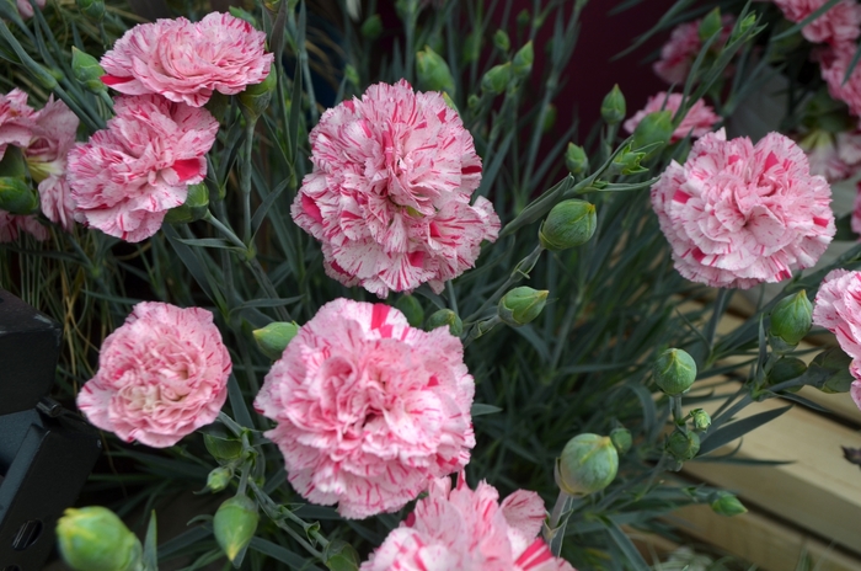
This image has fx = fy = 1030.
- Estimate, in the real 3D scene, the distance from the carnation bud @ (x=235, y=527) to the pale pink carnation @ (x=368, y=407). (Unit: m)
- 0.053 metres
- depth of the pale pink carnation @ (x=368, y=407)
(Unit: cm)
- 27.8 centimetres
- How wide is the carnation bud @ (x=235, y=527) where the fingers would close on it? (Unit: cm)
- 1.2 centimetres
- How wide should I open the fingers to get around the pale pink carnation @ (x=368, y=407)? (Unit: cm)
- 5.7 centimetres
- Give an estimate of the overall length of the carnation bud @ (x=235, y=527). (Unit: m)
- 0.019 metres
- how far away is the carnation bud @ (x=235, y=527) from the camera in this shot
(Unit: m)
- 0.290 metres
